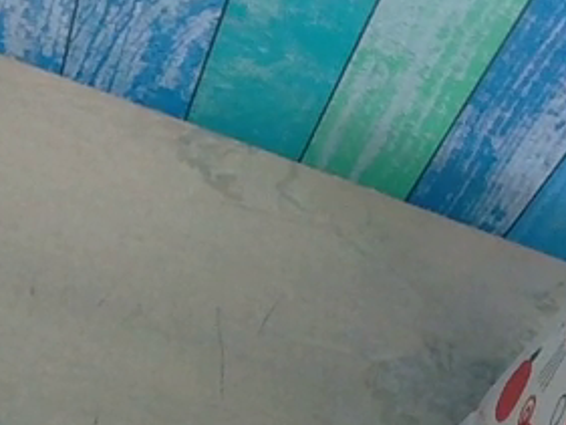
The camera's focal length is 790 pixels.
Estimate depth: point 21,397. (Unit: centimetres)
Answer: 39.3 cm
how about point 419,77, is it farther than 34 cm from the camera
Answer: yep
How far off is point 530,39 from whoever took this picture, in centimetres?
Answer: 56.6 cm
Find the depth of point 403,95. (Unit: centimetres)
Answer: 60.1 cm
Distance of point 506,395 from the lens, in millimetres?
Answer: 373 mm
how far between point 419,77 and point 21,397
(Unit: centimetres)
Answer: 36.0 cm
